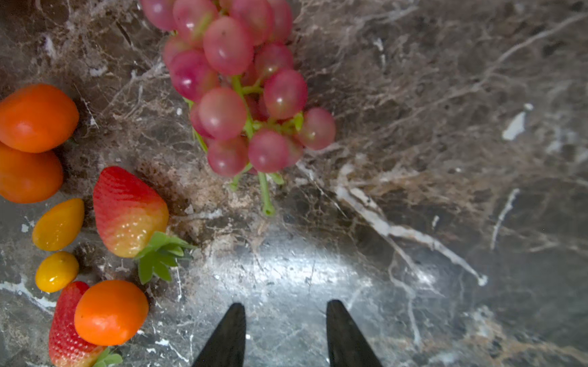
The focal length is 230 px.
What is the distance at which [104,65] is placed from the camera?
0.15 metres

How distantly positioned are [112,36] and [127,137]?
2.36 inches

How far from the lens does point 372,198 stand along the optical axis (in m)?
0.12

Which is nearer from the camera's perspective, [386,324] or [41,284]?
[386,324]

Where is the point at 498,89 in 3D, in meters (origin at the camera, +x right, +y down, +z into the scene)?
(0.087, -0.038, 0.100)

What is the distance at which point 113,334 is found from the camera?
0.468 ft

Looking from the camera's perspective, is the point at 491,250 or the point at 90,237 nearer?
the point at 491,250

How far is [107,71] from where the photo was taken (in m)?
0.15

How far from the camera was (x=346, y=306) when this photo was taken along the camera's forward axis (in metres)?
0.13

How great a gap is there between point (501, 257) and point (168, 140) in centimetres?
19.0

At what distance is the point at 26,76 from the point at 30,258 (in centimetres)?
14.8

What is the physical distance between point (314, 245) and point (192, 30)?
0.11 meters

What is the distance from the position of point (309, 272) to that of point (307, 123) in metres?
0.08

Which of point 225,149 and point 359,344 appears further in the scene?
point 225,149

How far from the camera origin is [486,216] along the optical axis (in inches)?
4.24

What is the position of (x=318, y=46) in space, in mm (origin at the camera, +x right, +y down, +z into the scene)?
(12, -64, 114)

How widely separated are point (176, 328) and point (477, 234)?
19.9 cm

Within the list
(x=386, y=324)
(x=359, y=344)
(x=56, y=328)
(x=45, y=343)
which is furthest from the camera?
(x=45, y=343)

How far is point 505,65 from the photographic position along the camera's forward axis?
98 mm

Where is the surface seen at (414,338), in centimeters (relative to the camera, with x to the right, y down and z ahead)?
(6.5, 7.8, 12.5)

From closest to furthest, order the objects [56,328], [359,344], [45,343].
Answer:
[359,344]
[56,328]
[45,343]

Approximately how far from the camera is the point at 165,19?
0.313ft

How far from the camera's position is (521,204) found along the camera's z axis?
10.4 cm
